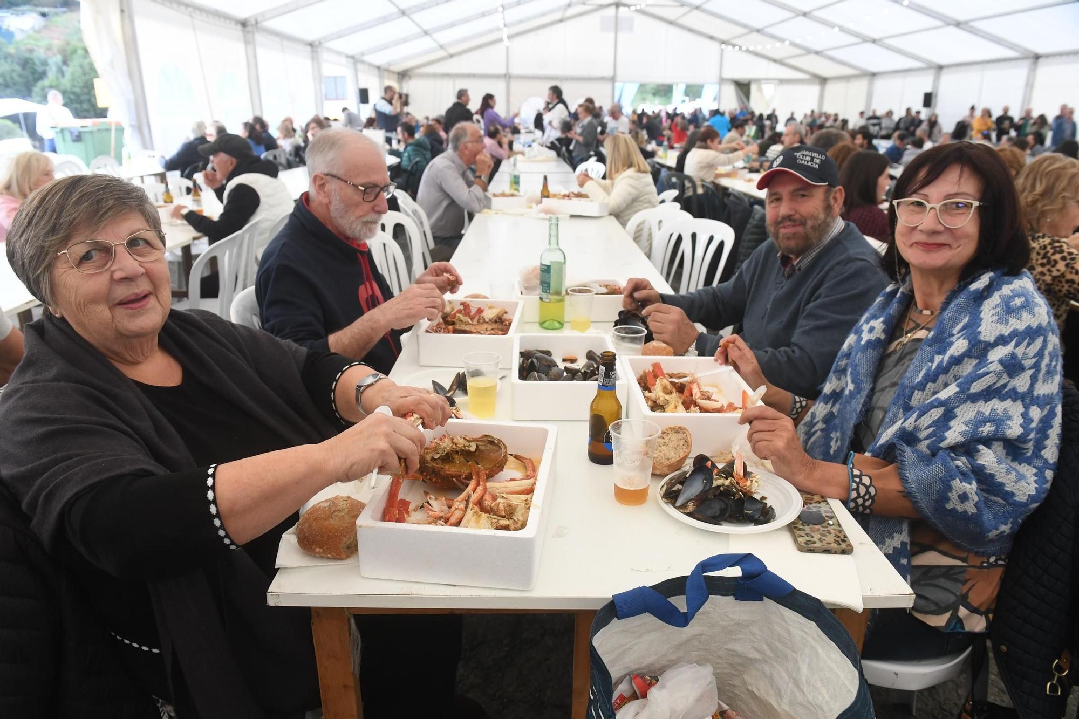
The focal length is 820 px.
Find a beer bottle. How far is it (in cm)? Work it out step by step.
Location: (603, 412)
Edge pixels: (599, 463), (608, 352)
Span in the image = √((608 − 599)² + (463 − 352)²) = 111 px
True span ≈ 19.6 cm
Distance from the camera = focal length × true span / span in the image = 820 × 19.6 / 111 = 144.8 cm
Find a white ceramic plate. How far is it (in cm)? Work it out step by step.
Location: (767, 489)
Edge pixels: (663, 511), (800, 502)
Span in the image = √((800 − 663)² + (511 − 502)²) = 137 px
True span ≈ 22.3 cm
Distance from the camera = focal length × true span / span in the image = 820 × 22.3 / 137 = 133.5 cm
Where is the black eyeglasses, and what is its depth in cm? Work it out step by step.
Location: (108, 251)
Edge pixels: (57, 254), (164, 242)
Span in the image = √((164 − 57)² + (254 − 242)²) = 108 px
True span ≈ 16.3 cm
Distance from the camera = focal length × true span / span in the image = 820 × 16.3 / 108 = 123.8 cm
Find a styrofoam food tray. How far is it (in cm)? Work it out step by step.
Location: (457, 541)
Edge pixels: (364, 575), (552, 474)
Span in the image = √((552 − 364)² + (575 − 474)²) = 213 px
True span ≈ 29.3 cm
Distance from the camera = focal length × true span / span in the image = 820 × 29.3 / 213 = 112.8 cm
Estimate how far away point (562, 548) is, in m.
1.218
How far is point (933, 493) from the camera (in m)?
1.314
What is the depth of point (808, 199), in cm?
203.8
